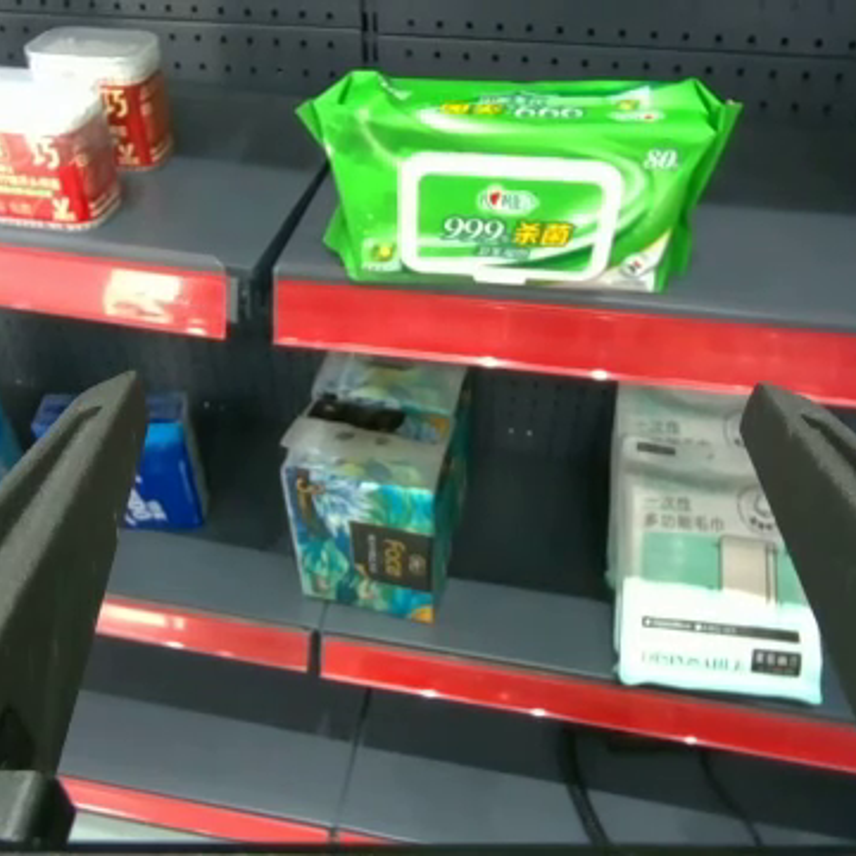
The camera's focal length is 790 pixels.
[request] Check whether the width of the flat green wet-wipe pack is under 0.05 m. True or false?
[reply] false
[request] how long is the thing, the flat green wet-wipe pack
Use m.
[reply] around 0.196 m
